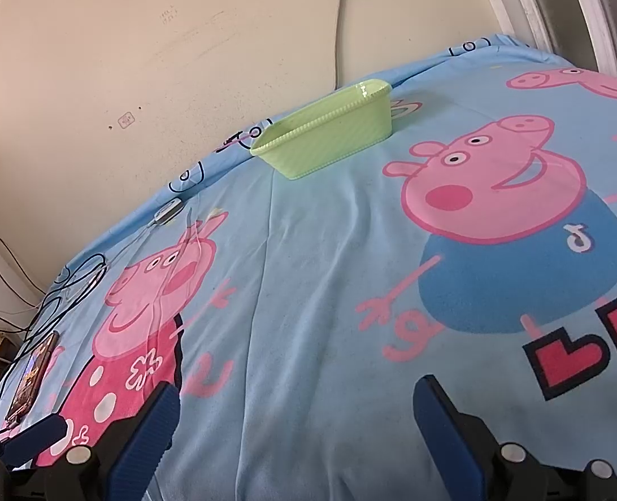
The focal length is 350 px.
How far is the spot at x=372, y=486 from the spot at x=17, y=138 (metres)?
about 0.897 m

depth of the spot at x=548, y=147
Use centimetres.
about 20.7 cm

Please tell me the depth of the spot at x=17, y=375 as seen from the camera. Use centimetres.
about 40.4 cm

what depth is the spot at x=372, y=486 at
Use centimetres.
about 11.0 cm

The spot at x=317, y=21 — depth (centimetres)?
about 52.2 cm

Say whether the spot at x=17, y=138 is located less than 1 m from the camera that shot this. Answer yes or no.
yes

